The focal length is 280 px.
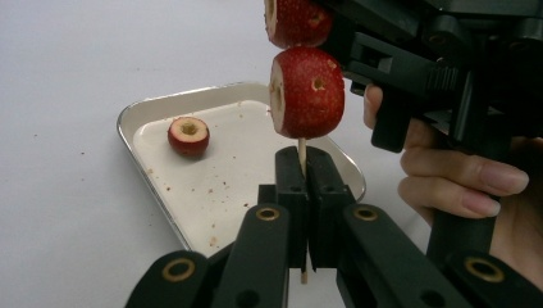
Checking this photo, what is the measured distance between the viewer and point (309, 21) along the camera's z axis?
8.2cm

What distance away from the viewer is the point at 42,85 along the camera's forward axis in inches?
8.38

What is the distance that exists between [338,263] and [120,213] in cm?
13.9

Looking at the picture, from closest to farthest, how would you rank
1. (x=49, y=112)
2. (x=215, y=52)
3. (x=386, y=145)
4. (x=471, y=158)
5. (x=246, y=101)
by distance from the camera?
(x=471, y=158), (x=386, y=145), (x=49, y=112), (x=246, y=101), (x=215, y=52)

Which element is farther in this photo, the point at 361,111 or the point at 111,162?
the point at 361,111

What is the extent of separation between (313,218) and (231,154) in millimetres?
147

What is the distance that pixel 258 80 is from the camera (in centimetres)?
31.0

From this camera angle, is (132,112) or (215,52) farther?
(215,52)

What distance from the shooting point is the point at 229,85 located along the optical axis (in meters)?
0.25

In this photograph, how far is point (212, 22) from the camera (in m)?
0.38

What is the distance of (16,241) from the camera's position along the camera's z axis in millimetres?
139

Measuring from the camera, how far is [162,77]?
0.860 feet

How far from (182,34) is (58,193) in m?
0.24

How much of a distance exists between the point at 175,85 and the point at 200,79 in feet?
0.09

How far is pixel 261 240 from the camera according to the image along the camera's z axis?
62mm

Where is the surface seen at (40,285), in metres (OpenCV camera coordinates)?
(-0.109, 0.062, 0.130)

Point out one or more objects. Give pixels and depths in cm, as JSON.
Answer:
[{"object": "thin wooden skewer", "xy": [301, 154], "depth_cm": 9.4}]

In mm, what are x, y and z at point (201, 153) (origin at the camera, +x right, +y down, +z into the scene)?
(-53, -1, 210)
